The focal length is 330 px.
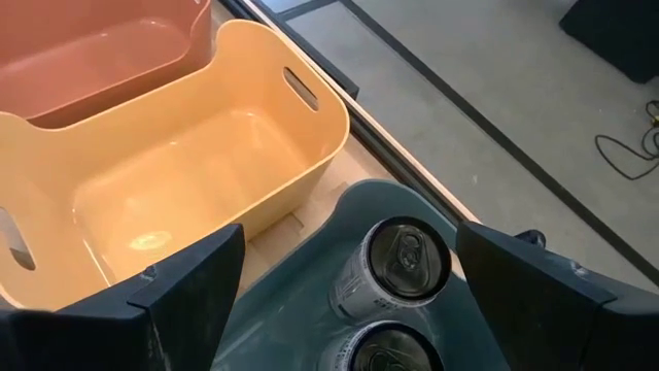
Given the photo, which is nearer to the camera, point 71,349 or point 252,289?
point 71,349

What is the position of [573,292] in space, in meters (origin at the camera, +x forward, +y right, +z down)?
(0.064, 0.048, 0.021)

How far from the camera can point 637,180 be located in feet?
5.158

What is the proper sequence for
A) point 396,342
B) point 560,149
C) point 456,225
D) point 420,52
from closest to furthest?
point 396,342
point 456,225
point 560,149
point 420,52

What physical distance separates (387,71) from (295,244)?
1.500 m

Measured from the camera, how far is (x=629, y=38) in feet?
5.960

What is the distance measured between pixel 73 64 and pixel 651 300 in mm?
546

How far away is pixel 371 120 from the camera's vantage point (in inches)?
17.14

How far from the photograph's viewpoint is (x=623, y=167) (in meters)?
1.601

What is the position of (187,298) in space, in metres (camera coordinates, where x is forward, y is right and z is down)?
(0.069, -0.029, 0.024)

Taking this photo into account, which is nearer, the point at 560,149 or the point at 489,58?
the point at 560,149

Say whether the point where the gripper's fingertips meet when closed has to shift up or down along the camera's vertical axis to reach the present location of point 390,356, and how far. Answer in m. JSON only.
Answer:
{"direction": "down", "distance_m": 0.075}

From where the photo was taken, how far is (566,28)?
2016 mm

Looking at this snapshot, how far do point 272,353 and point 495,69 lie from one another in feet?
6.383

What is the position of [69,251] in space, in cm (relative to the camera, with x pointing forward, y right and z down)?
(29.7, -23.3, 6.1)

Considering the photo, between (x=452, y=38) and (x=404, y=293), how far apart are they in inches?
79.00

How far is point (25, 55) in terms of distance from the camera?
1.315 feet

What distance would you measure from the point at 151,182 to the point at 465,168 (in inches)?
53.99

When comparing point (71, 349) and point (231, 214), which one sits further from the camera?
point (231, 214)

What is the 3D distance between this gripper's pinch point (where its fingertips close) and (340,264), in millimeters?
246

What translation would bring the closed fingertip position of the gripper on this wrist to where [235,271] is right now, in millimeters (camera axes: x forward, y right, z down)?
(-13, -37, 7)

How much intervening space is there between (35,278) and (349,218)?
0.237 metres

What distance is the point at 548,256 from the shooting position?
79 mm

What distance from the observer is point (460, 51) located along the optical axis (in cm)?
183.1

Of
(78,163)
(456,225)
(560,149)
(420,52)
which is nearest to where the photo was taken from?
(78,163)

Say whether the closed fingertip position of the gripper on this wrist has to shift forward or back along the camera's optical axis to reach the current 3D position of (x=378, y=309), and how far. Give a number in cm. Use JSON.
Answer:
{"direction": "forward", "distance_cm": 10.7}

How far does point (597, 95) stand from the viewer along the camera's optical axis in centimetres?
181.5
